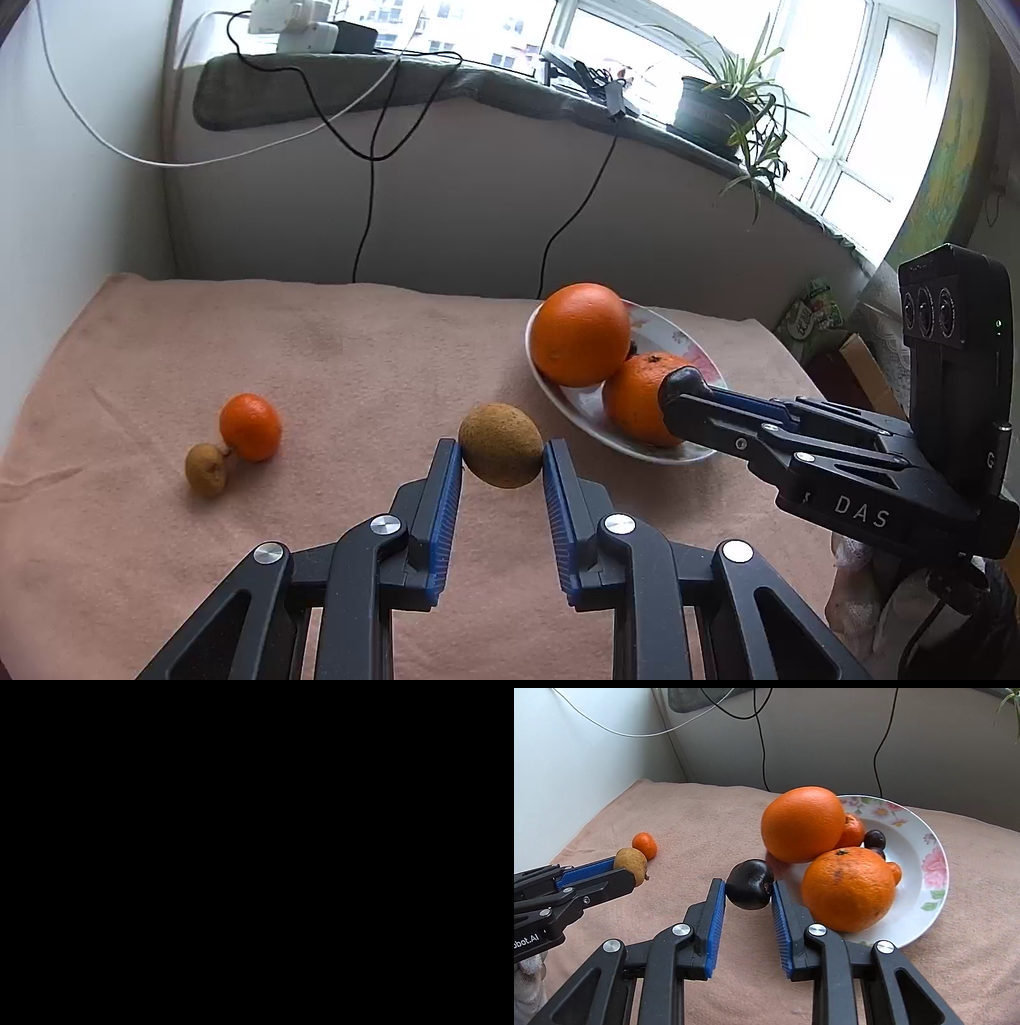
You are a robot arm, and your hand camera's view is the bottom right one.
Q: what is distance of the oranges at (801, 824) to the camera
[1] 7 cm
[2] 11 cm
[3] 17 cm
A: [3]
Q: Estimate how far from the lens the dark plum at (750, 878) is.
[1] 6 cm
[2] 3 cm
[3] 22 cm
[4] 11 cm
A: [4]
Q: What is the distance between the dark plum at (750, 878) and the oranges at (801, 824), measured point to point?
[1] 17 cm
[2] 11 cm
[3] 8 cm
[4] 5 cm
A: [3]
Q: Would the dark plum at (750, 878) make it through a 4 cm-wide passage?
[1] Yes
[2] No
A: [1]
